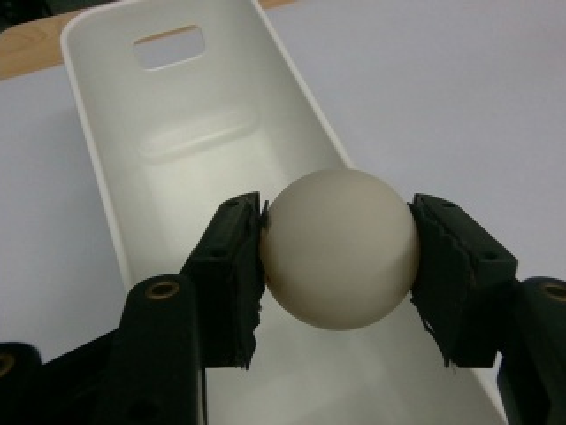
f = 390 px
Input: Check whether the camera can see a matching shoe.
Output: no
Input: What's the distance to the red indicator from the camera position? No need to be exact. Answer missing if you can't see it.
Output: missing
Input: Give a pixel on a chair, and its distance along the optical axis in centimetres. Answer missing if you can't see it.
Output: missing
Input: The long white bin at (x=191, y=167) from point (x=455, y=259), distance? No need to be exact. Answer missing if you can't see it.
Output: ~22 cm
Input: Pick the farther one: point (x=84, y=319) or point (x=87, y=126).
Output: point (x=84, y=319)
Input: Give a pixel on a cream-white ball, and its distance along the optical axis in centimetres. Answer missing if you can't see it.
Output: (x=338, y=248), 8 cm
